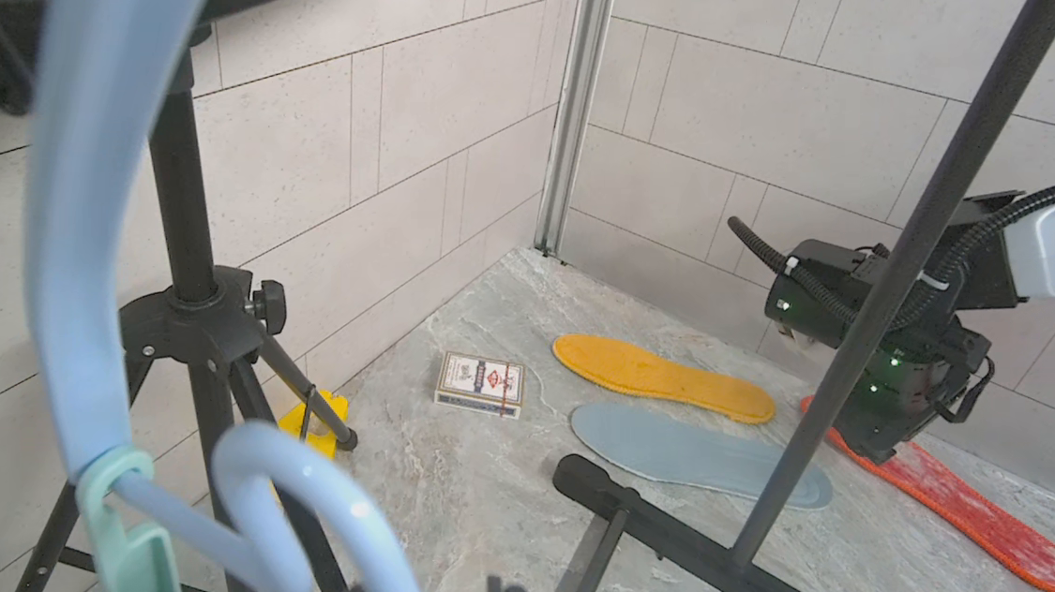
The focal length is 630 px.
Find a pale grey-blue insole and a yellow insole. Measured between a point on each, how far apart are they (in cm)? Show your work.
Pale grey-blue insole: pixel (635, 437), depth ≈ 63.2 cm
Yellow insole: pixel (623, 367), depth ≈ 71.5 cm
Difference in the image plane ≈ 5.3 cm
Depth difference = 71.5 − 63.2 = 8.3 cm
Distance = √(difference in the image plane² + depth difference²) = √(5.3² + 8.3²) = 9.8 cm
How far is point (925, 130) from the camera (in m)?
0.66
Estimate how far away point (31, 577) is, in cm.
35.9
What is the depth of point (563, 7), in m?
0.77
